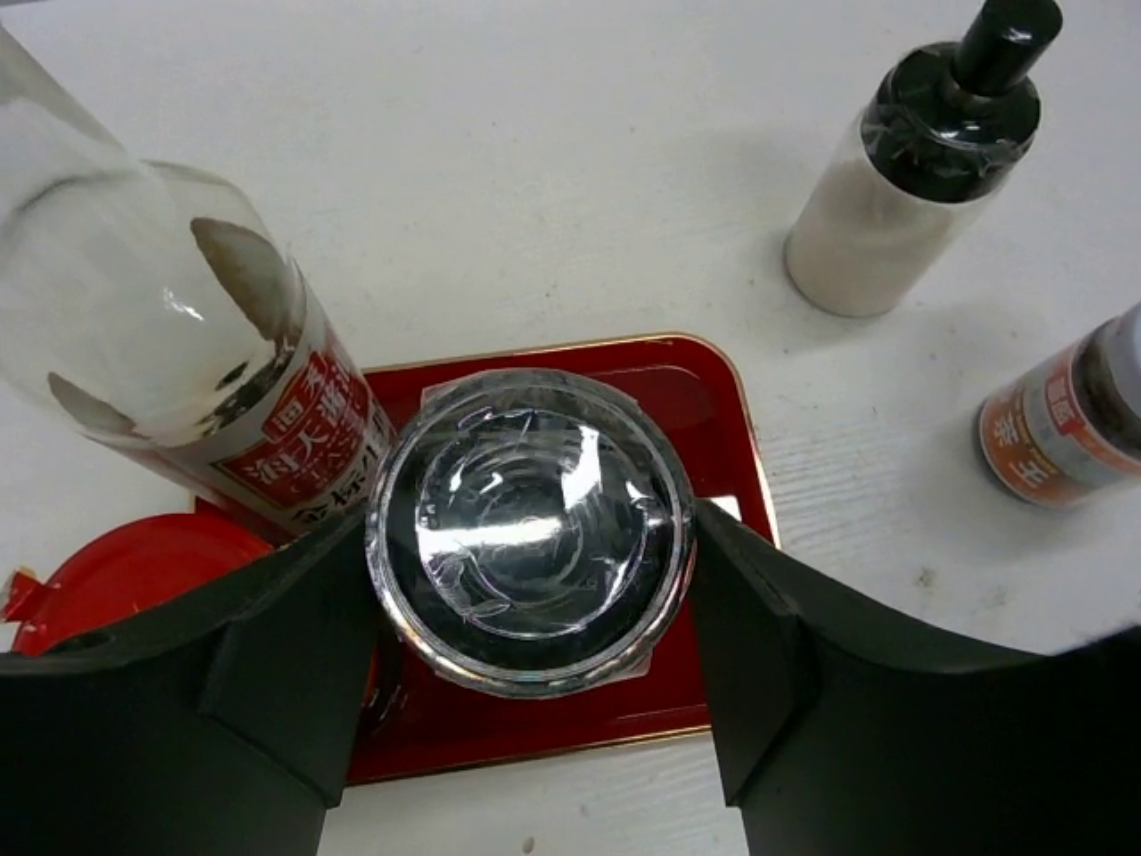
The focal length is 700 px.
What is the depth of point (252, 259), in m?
0.154
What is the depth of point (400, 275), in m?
0.345
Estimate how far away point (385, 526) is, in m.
0.131
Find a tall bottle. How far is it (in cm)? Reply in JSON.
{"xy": [949, 123], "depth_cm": 24.2}
